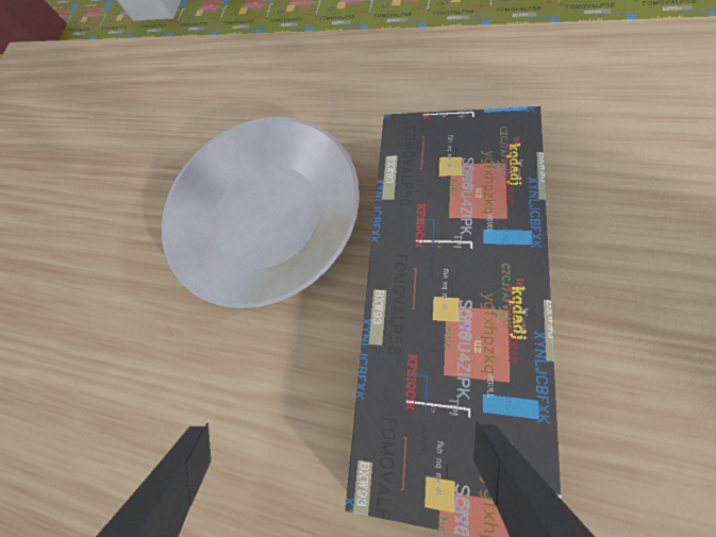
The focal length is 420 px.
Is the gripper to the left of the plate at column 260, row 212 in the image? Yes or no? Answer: No
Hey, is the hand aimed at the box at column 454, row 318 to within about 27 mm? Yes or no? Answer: No
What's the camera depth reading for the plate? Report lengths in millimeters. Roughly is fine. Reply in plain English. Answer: The camera is 321 mm from the plate.
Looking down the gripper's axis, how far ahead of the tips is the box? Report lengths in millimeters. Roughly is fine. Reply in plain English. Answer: Roughly 95 mm ahead of the tips.
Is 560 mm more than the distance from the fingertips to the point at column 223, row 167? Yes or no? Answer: Yes
